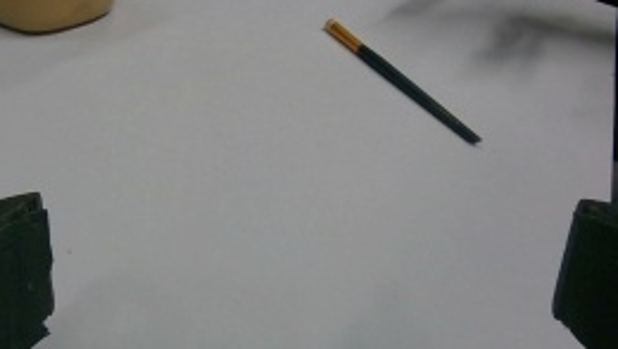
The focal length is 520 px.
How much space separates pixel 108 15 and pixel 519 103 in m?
0.274

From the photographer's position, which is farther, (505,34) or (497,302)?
(505,34)

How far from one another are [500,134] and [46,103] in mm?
248

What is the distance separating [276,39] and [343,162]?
0.447 feet

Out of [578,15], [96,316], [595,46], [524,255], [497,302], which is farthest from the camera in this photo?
[578,15]

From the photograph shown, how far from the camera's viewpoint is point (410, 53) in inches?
14.97

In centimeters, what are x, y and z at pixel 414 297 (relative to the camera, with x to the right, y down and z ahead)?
(3.9, 4.6, 19.4)

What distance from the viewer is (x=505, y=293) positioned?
0.207 m

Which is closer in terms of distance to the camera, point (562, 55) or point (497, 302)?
point (497, 302)

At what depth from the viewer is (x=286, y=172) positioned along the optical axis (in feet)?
0.784

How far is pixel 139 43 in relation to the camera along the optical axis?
1.018ft

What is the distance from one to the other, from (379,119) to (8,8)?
0.219 m

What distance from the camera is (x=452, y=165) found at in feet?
0.897

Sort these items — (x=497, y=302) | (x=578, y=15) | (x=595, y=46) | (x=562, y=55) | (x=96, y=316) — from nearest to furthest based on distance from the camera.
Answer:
(x=96, y=316), (x=497, y=302), (x=562, y=55), (x=595, y=46), (x=578, y=15)

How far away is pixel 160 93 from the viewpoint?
0.884 ft

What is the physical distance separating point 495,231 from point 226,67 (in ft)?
0.568

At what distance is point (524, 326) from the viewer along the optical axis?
196 millimetres

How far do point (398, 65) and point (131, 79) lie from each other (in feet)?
0.583

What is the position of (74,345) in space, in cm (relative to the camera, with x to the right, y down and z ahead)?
(-7.1, 5.2, 14.7)

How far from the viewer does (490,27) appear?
17.99 inches

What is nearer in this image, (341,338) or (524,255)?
(341,338)

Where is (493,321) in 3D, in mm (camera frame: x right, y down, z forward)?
(67, 54, 194)

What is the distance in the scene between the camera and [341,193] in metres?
0.235
